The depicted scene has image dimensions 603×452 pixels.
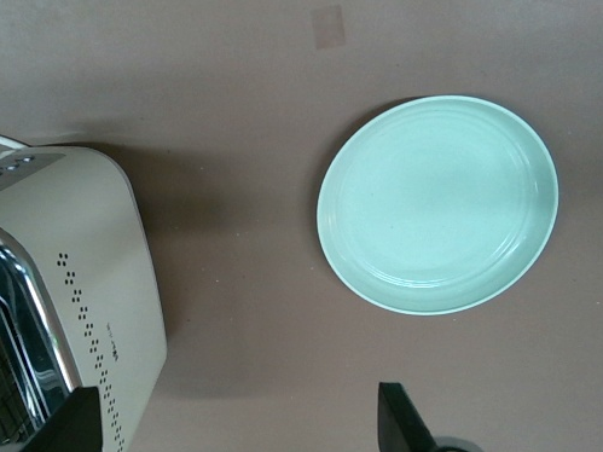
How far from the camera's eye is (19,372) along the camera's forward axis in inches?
10.69

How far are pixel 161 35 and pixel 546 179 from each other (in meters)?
0.335

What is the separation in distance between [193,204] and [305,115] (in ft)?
0.423

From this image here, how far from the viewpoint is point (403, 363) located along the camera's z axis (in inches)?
19.42

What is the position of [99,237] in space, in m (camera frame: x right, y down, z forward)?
(-0.145, 0.008, 0.327)

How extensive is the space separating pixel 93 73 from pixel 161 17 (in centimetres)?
7.5

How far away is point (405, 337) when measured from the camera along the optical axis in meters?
0.481

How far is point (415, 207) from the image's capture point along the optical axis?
417 mm

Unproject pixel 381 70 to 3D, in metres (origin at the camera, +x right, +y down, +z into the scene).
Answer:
(0.064, -0.125, 0.378)

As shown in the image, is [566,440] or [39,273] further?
[566,440]

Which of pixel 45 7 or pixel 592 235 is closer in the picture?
pixel 45 7

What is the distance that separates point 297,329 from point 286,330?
0.037 feet

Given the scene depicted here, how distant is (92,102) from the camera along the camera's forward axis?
1.266 ft

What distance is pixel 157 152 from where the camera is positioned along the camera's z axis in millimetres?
404

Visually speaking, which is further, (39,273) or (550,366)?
(550,366)

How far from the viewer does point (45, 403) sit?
279mm

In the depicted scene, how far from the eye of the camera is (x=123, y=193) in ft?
1.247

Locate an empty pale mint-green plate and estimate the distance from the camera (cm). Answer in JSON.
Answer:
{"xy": [436, 203], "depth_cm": 41.6}
